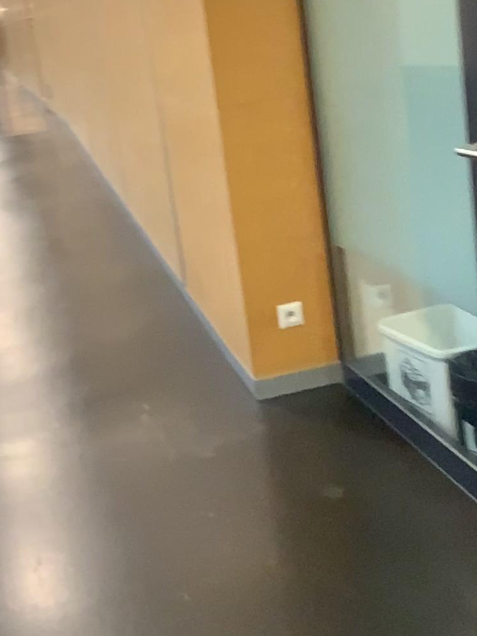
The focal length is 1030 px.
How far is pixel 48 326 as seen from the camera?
469 centimetres

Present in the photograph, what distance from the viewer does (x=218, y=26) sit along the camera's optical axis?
335 cm

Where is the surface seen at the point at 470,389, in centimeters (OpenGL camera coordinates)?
(63, -19, -287)

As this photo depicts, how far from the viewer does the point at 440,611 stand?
94.6 inches

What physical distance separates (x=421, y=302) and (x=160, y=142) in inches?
72.9

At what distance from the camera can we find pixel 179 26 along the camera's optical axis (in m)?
3.75

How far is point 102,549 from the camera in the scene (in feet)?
9.33

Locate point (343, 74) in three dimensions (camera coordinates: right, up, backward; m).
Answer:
(0.37, 0.85, -3.55)

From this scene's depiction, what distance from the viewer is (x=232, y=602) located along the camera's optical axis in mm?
2534

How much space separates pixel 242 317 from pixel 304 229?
0.39 m

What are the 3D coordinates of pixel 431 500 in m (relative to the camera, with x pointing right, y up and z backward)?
(0.53, -0.50, -2.90)

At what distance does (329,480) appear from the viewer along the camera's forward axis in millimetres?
3089

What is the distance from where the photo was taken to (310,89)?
11.6ft

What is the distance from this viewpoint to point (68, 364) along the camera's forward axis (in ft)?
13.9
